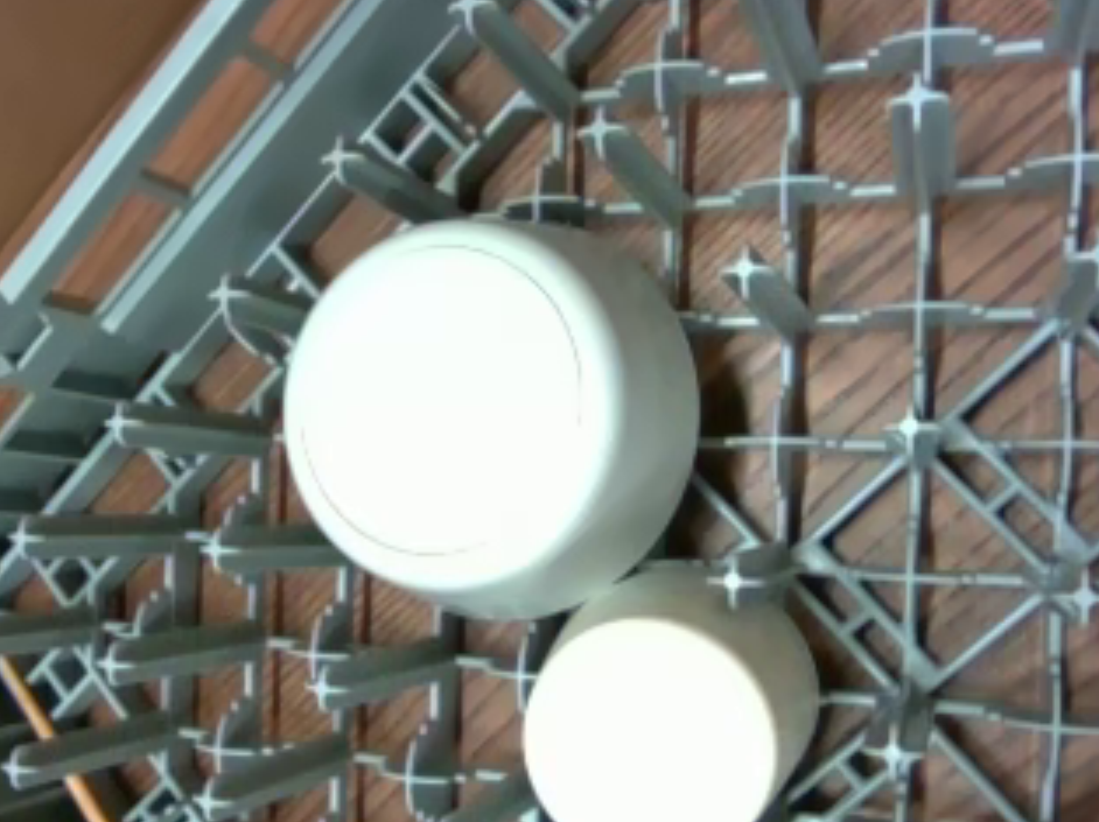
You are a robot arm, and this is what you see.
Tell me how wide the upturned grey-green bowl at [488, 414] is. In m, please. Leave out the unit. 0.113
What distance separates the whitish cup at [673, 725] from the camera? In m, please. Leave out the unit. 0.256
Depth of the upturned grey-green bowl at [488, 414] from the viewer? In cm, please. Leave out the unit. 29.1
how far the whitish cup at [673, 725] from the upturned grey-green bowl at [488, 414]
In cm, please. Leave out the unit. 9.1
